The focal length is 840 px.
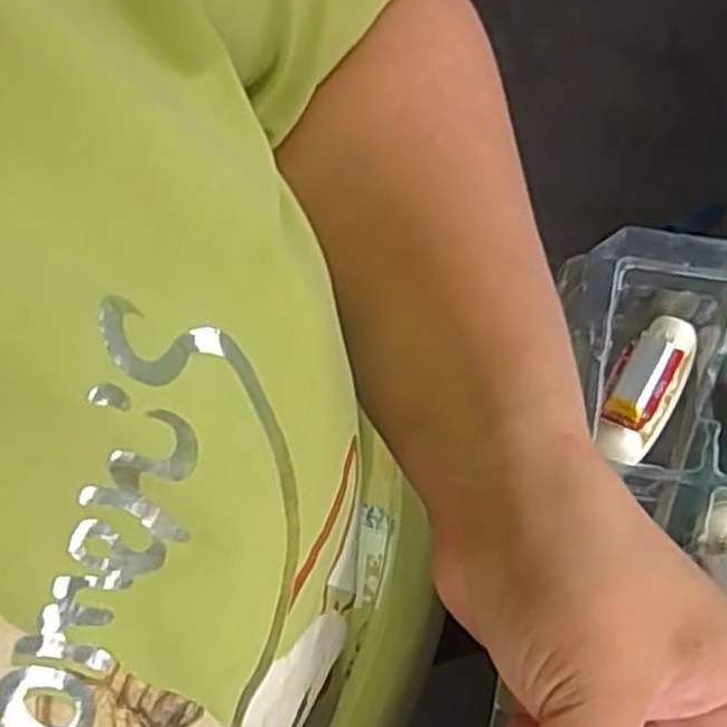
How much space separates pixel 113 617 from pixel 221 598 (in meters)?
0.025

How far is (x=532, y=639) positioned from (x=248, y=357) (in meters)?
0.096

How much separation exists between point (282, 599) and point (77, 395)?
8.0 cm

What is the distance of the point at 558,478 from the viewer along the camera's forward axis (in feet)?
0.697

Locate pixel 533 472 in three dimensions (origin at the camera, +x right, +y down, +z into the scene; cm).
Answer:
(4.4, 2.9, 21.4)

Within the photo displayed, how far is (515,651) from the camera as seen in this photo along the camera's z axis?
20.2 cm

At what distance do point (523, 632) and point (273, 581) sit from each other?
64 millimetres

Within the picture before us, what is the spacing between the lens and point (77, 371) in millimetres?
163

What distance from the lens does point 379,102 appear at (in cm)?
27.6

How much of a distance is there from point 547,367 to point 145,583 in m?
0.120

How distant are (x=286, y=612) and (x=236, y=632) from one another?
0.051 ft

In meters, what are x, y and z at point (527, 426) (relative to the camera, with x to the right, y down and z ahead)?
(0.044, 0.018, 0.221)

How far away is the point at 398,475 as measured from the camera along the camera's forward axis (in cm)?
34.3

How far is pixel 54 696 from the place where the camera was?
184mm

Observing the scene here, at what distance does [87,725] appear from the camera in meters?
0.189

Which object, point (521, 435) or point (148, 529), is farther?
point (521, 435)

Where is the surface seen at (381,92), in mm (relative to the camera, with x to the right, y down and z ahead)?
(7, -80, 277)

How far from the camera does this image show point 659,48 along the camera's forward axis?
3.724 ft

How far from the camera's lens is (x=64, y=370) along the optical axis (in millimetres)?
161
